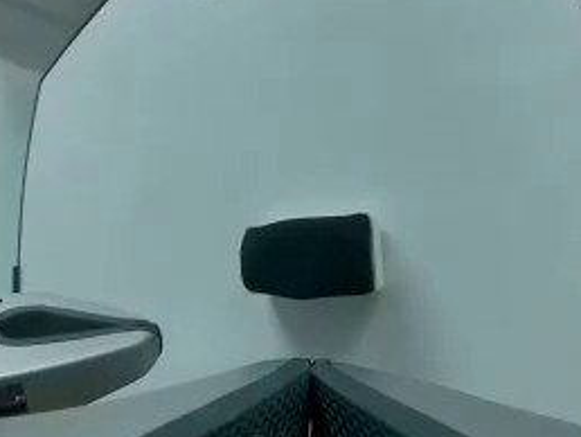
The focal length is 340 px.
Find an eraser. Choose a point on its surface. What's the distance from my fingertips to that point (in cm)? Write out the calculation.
Where the fingertips would meet: pixel (294, 345), depth ≈ 10.7 cm
Eraser: pixel (311, 255), depth ≈ 21.8 cm
Ahead = object depth − fingertip depth = 21.8 − 10.7 = 11.1 cm
Right of the fingertips ≈ 0.5 cm
Down from the fingertips ≈ -0.7 cm
Distance = √(ahead² + right² + down²) = √(11.1² + 0.5² + (-0.7)²) = 11.1 cm
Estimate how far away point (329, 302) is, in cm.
24.3
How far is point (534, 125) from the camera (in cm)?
18.9
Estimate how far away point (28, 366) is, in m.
0.103
